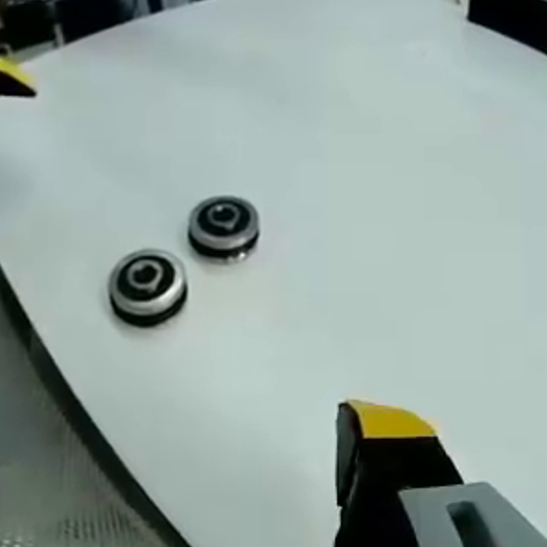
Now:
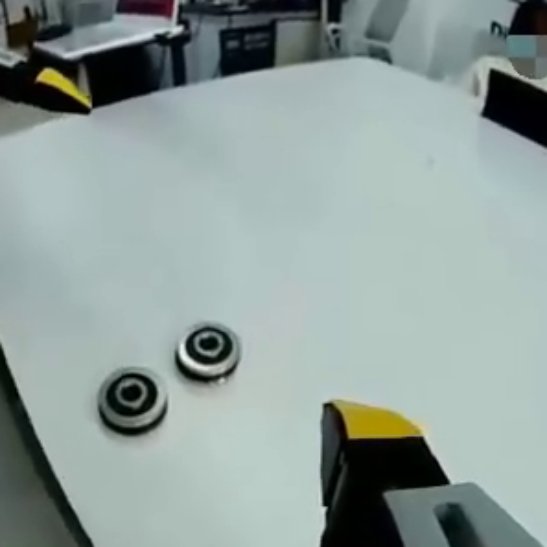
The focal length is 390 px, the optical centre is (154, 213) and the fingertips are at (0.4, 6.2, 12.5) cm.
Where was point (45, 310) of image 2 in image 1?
[42, 217]
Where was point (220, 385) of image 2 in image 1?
[239, 261]
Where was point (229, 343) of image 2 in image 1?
[246, 214]
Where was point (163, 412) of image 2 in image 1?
[182, 293]
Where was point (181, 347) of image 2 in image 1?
[194, 222]
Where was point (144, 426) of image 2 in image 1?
[161, 313]
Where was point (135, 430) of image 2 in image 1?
[151, 318]
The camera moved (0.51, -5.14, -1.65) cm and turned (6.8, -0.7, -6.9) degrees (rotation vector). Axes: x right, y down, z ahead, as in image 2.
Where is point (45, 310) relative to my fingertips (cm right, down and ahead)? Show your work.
In image 1: (42, 217)
Lens distortion: too large to triangulate
Depth by eye: about 30.2 cm
Right of the camera: about -8.9 cm
Down from the camera: about 7.9 cm
From the fingertips = (right, down, depth) - fingertips = (-8.9, 7.9, 30.2) - (0.4, 6.2, 12.5) = (-9.3, 1.7, 17.7) cm
Would closing now pinch that exact spot? no
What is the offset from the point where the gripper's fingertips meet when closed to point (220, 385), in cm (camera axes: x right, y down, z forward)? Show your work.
In image 1: (239, 261)
Lens distortion: too large to triangulate
Depth by eye: about 23.7 cm
Right of the camera: about 4.3 cm
Down from the camera: about 11.4 cm
From the fingertips = (right, down, depth) - fingertips = (4.3, 11.4, 23.7) - (0.4, 6.2, 12.5) = (3.9, 5.2, 11.2) cm
Would closing now pinch that exact spot? no
